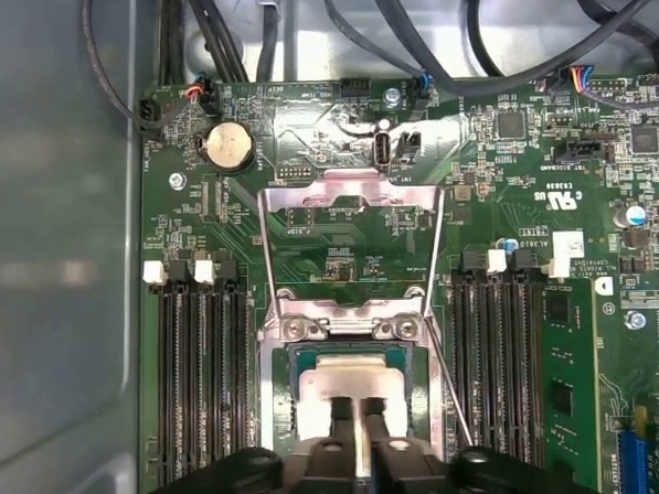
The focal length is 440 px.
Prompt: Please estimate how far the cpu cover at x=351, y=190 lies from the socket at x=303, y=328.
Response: My estimate is 60 mm.

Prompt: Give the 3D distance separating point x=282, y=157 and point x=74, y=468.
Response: 139 mm

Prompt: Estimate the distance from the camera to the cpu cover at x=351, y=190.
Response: Approximately 182 mm.

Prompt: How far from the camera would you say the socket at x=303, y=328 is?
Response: Around 181 mm.

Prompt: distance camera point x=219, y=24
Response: Its depth is about 205 mm.

